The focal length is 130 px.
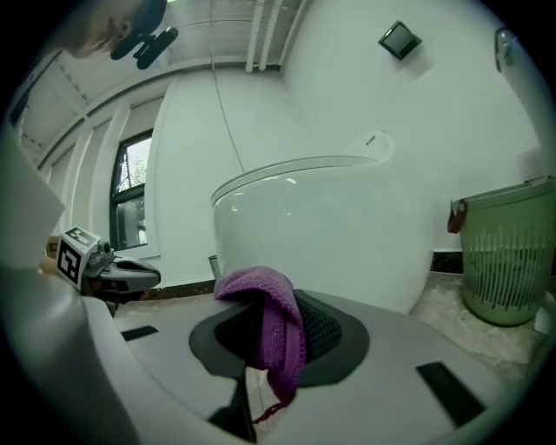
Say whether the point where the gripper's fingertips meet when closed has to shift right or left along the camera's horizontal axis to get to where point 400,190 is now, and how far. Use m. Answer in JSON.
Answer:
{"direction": "right", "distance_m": 0.229}

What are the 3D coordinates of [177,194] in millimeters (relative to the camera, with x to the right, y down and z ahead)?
(-809, -222, 880)

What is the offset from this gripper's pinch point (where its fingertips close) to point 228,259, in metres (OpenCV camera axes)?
(-0.078, 0.008, 0.098)

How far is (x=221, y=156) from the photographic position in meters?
0.99

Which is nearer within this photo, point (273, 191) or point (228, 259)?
point (273, 191)

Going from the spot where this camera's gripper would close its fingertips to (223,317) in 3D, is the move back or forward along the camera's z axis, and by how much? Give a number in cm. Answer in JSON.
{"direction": "back", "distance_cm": 5.0}

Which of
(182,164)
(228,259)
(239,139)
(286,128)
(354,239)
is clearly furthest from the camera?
(286,128)

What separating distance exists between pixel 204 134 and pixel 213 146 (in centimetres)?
18.6

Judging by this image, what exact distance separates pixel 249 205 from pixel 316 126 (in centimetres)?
126.7

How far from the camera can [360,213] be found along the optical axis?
0.587ft

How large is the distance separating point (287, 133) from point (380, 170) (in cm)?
127.4

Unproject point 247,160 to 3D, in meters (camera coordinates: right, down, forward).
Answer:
(-0.277, -0.525, 1.040)

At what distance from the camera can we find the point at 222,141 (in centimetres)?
101.6

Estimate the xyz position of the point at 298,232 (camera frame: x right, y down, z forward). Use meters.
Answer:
(0.025, 0.014, 0.178)

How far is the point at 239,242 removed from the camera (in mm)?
192

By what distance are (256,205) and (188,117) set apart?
158.6 centimetres

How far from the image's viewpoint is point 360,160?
0.20 meters

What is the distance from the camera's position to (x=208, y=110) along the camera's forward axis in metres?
1.03

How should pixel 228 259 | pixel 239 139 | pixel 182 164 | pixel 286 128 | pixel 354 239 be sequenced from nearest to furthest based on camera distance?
pixel 354 239 → pixel 228 259 → pixel 182 164 → pixel 239 139 → pixel 286 128

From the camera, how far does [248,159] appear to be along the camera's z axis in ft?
3.43

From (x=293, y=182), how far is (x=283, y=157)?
3.548 feet

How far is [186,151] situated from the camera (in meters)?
0.93

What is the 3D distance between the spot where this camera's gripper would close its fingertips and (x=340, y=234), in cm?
12.3

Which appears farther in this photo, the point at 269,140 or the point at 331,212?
the point at 269,140

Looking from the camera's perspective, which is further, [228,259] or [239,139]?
[239,139]

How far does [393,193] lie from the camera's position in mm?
187

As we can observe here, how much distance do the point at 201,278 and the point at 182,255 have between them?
0.23 metres
